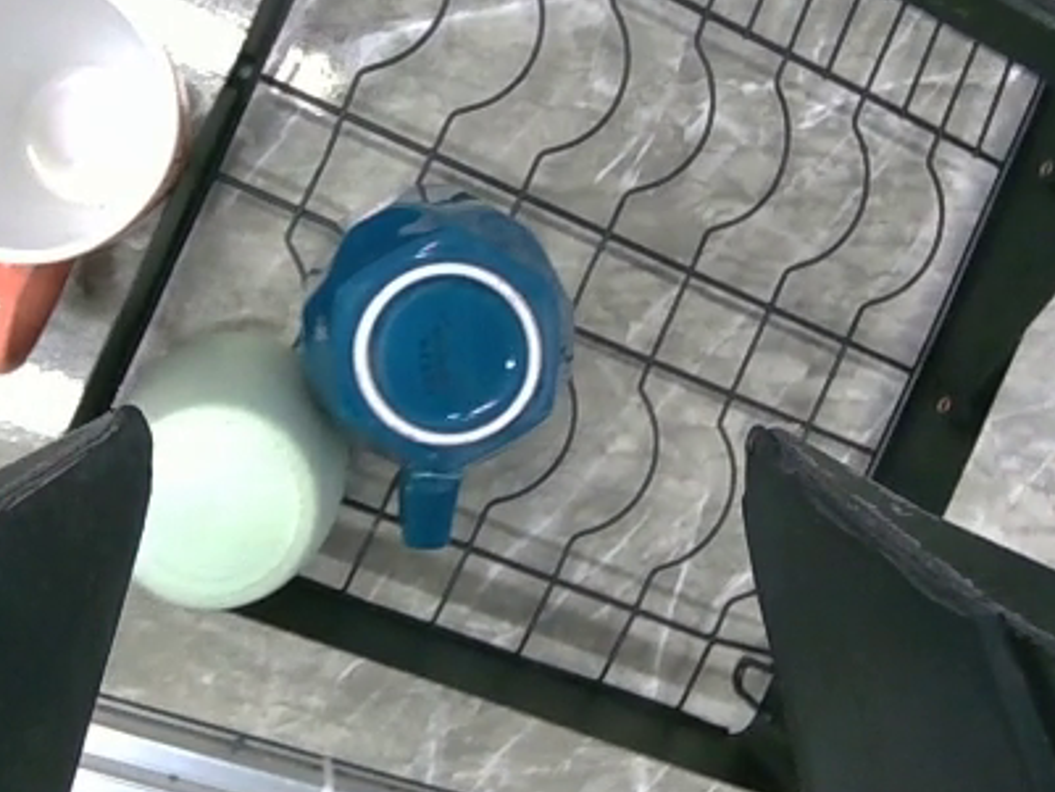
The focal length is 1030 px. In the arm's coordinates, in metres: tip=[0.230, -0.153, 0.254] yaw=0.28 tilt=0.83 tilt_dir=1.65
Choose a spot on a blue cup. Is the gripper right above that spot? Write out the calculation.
Blue cup: at (440, 309)
Where the gripper would land: (369, 361)
Offset right in the image ≈ 0.017 m
Offset up in the image ≈ 0.013 m
Image right, in the arm's axes = (cos(yaw), sin(yaw)) = (cos(0.28), sin(0.28)) = (0.961, 0.276)
Image up, in the arm's axes = (-sin(yaw), cos(yaw)) = (-0.276, 0.961)
Move = offset right * image right + offset up * image up = 0.017 * (0.961, 0.276) + 0.013 * (-0.276, 0.961) = (0.013, 0.017) m
Goal = tip + move = (0.230, -0.153) + (0.013, 0.017) = (0.243, -0.136) m
Length of the move = sqrt(0.013^2 + 0.017^2) = 0.021 m
Lined up (within 0.02 m)? 0.021 >= 0.02, so no
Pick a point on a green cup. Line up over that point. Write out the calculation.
Green cup: at (253, 461)
Where the gripper would land: (369, 361)
Offset right in the image ≈ -0.029 m
Offset up in the image ≈ -0.025 m
Image right, in the arm's axes = (cos(yaw), sin(yaw)) = (cos(0.28), sin(0.28)) = (0.961, 0.276)
Image up, in the arm's axes = (-sin(yaw), cos(yaw)) = (-0.276, 0.961)
Move = offset right * image right + offset up * image up = -0.029 * (0.961, 0.276) + (-0.025) * (-0.276, 0.961) = (-0.021, -0.032) m
Goal = tip + move = (0.230, -0.153) + (-0.021, -0.032) = (0.209, -0.185) m
Length of the move = sqrt((-0.021)^2 + (-0.032)^2) = 0.038 m
Already lined up (within 0.02 m)? 0.038 >= 0.02, so no
